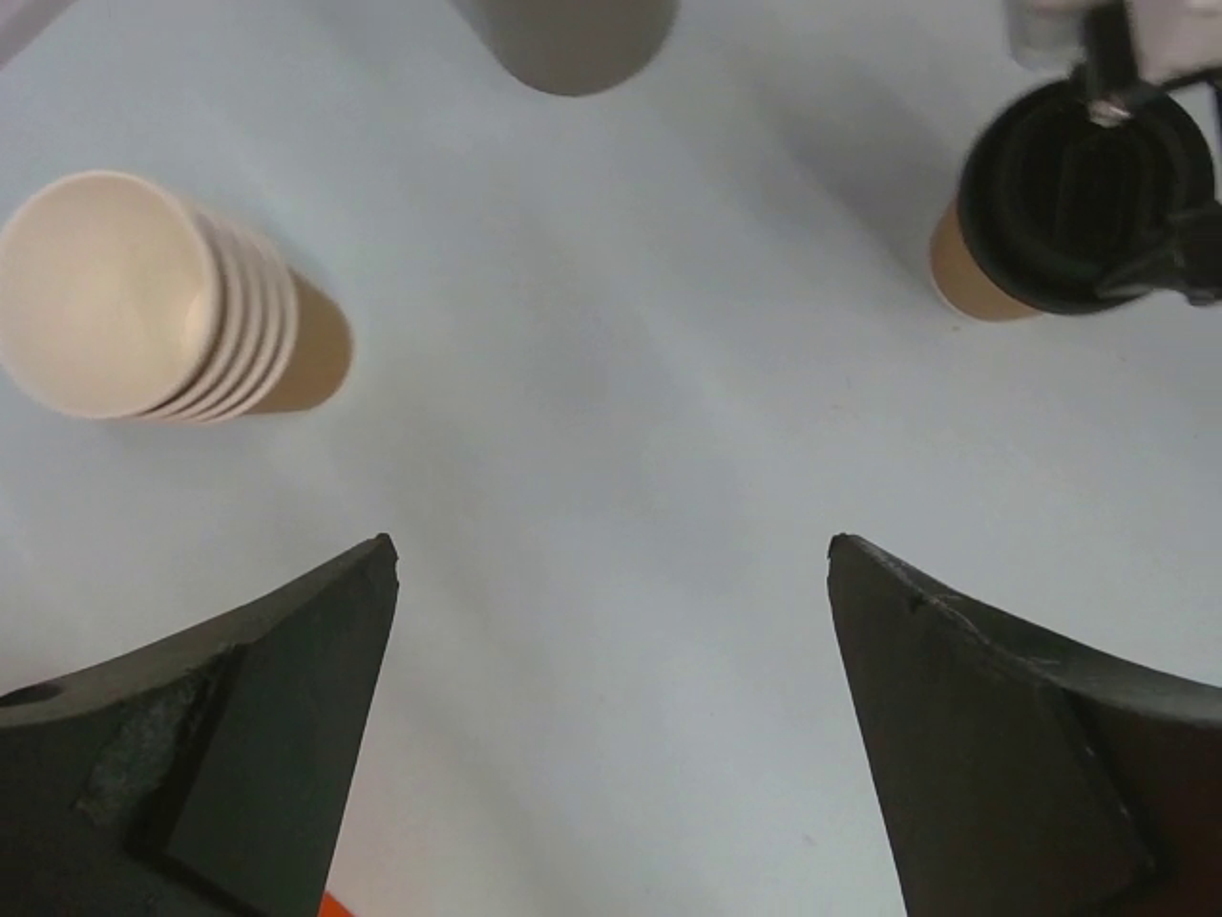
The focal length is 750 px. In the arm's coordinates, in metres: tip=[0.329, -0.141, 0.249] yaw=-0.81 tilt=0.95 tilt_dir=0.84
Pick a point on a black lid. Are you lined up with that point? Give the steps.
Black lid: at (1062, 195)
Going straight down, the gripper lands at: (663, 527)
Error right in the picture ≈ 0.151 m
Error up in the picture ≈ 0.120 m
Picture right, in the arm's axes = (cos(yaw), sin(yaw)) = (cos(-0.81), sin(-0.81)) = (0.689, -0.724)
Picture up, in the arm's axes = (-sin(yaw), cos(yaw)) = (0.724, 0.689)
Move = error right × picture right + error up × picture up = 0.151 × (0.689, -0.724) + 0.120 × (0.724, 0.689) = (0.191, -0.027) m
Target = tip + move = (0.329, -0.141) + (0.191, -0.027) = (0.520, -0.168) m
Length of the move = √(0.191² + (-0.027)²) = 0.193 m
Lined up (within 0.02 m)? 0.193 ≥ 0.02, so no
